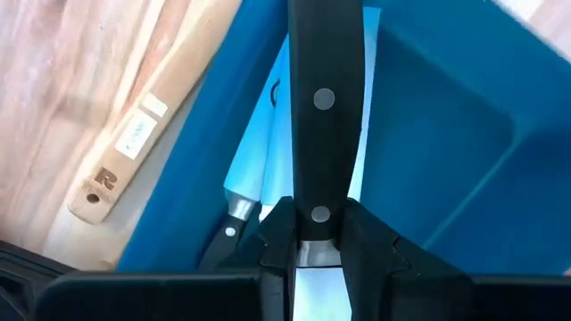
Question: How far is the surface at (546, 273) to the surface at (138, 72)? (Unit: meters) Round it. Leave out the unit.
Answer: 0.24

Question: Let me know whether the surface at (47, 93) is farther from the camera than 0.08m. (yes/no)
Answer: Yes.

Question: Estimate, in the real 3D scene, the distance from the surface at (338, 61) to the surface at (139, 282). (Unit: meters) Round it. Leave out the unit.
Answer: 0.06

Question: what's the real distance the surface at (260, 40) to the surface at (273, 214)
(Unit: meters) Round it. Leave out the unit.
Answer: 0.11

